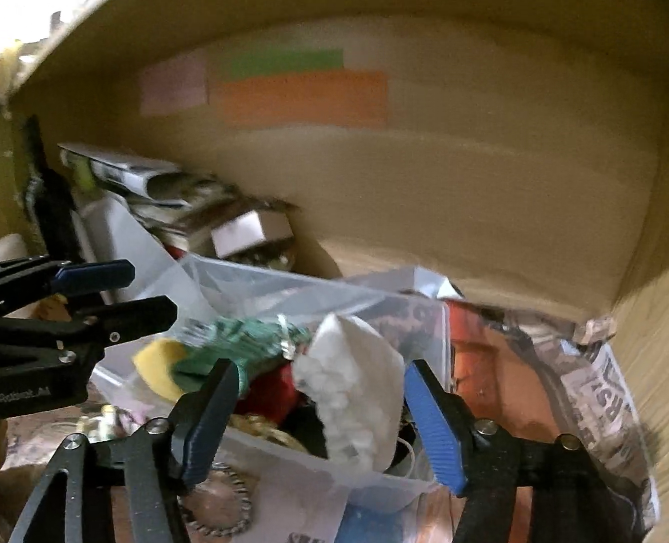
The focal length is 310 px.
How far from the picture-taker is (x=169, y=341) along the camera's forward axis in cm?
20.1

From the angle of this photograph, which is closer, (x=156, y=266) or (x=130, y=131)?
(x=156, y=266)

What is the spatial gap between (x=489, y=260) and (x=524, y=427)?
186 millimetres

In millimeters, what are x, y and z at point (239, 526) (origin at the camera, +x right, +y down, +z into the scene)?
(-61, 168, 145)

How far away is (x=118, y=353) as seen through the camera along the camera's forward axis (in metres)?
0.20

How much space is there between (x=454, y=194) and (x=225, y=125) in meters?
0.29

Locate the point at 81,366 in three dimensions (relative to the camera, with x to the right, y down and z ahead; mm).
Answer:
(-95, 34, 83)

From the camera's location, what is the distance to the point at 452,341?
316mm

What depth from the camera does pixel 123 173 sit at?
0.925ft

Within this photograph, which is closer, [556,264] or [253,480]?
[253,480]

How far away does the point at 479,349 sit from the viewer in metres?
0.31

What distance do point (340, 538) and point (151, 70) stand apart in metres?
0.60

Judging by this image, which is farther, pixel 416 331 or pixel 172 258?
pixel 172 258

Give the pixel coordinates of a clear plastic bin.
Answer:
[378, 483]

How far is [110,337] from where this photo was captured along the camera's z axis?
0.352ft

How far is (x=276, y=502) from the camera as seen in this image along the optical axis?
0.542 ft

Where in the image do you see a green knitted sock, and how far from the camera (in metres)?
[239, 344], 0.222 metres

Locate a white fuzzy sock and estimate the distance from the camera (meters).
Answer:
(353, 389), 0.167 meters

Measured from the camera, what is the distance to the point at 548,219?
271 millimetres

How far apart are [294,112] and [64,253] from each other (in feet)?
1.06
